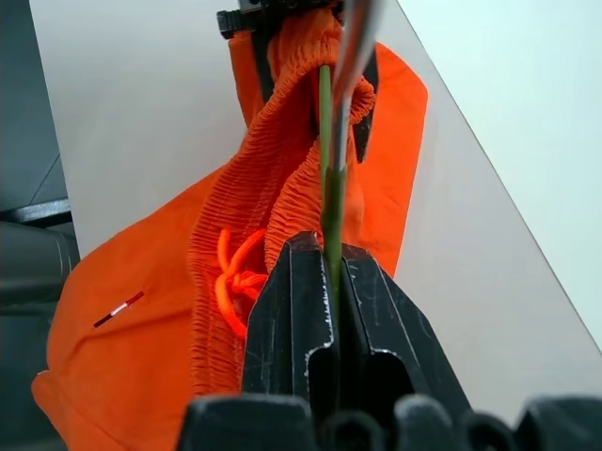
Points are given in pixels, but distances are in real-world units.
Point x=266, y=296 and point x=250, y=412 sit about 2.3 centimetres from each other.
The 3D distance between point x=514, y=241 and point x=409, y=315 comes to 26.8 centimetres.
Of the pair point x=417, y=135 and point x=137, y=350, the one farther out is point x=417, y=135.
Subtracting the depth of point x=266, y=296 from that of point x=498, y=170 gives 23.8 centimetres.
Of point x=514, y=241 and point x=409, y=315, the camera is farther from point x=514, y=241.
